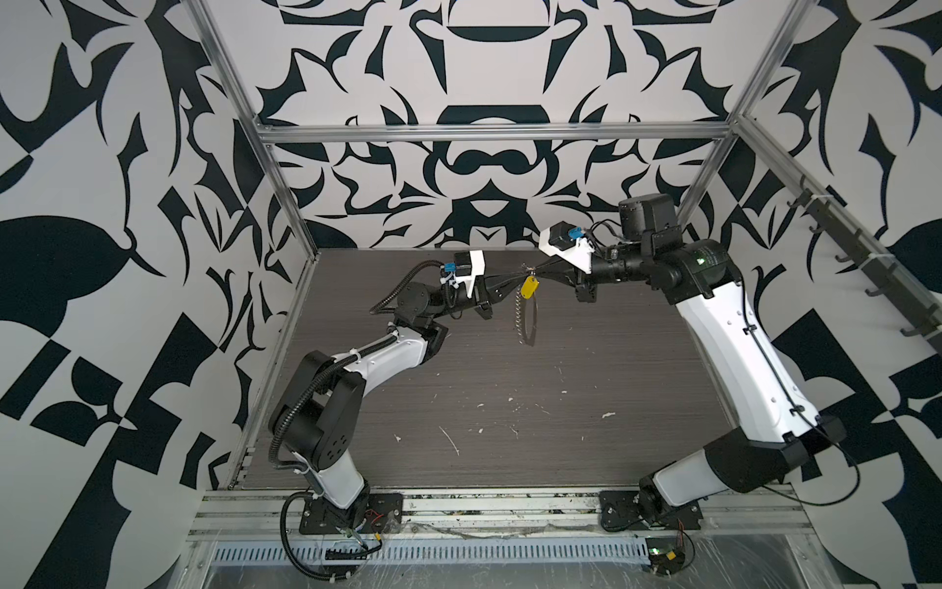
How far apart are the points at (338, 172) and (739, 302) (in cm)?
99.0
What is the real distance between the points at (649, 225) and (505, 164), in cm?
61.8
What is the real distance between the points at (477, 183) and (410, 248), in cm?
33.2
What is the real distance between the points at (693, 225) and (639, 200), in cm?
78.4
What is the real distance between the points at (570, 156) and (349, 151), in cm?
60.1
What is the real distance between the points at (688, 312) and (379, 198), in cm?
90.8
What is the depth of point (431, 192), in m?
1.116
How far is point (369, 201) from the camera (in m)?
1.133
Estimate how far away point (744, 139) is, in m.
0.879
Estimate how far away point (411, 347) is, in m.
0.619
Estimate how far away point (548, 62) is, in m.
0.838
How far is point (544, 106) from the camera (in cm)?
91.8
